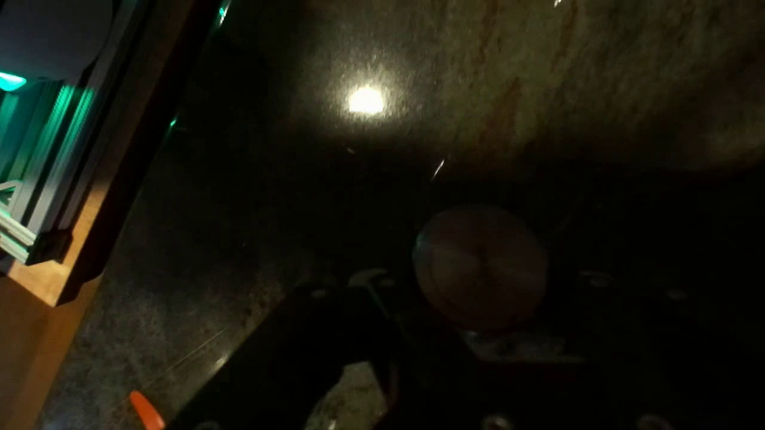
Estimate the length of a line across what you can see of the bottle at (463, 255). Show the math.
True span: about 4.5 cm
Edge pixels: (423, 227), (538, 306)
Apparent span = sqrt((538 - 423)^2 + (306 - 227)^2) = 140 px
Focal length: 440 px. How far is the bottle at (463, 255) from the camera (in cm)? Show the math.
Depth = focal length * true span / apparent span = 440 * 4.5 / 140 = 14.1 cm
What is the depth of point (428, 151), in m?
0.362
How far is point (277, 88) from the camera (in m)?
0.376
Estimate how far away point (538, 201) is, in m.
0.353
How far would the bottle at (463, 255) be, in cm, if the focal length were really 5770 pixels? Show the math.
Depth = focal length * true span / apparent span = 5770 * 4.5 / 140 = 185.5 cm
